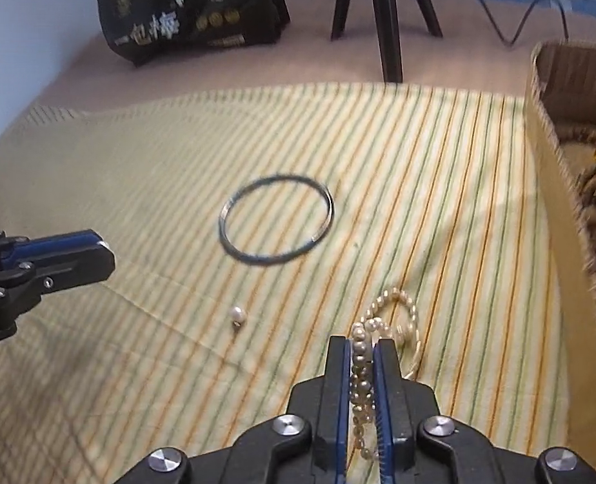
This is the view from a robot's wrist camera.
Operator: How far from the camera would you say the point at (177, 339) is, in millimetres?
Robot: approx. 202 mm
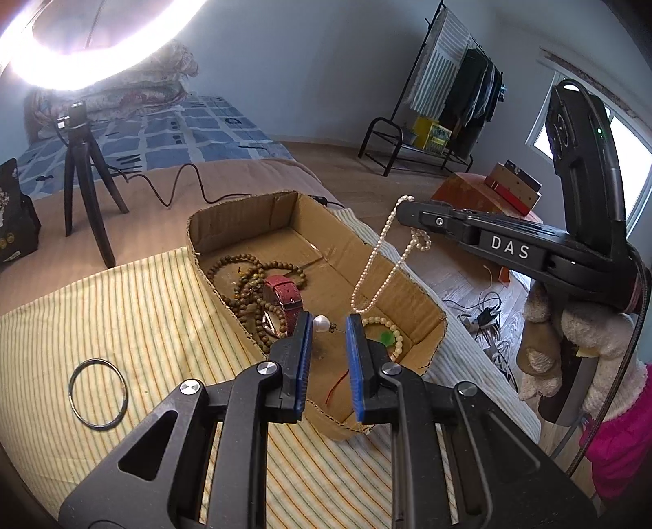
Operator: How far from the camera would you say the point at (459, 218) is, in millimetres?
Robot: approx. 119 mm
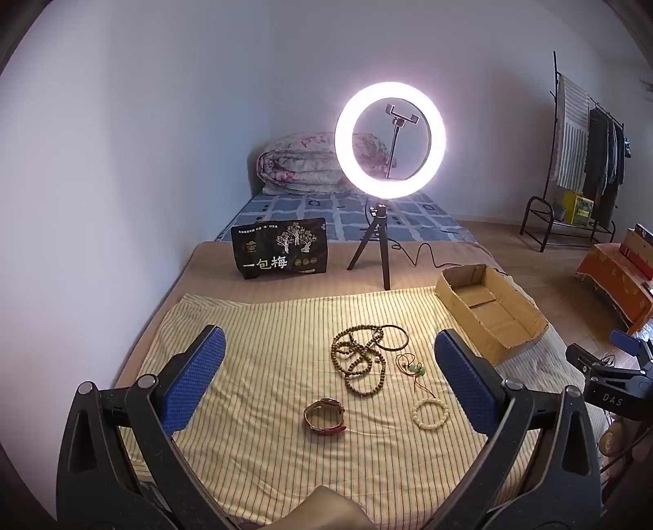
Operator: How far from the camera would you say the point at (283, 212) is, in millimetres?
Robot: approx. 1079 mm
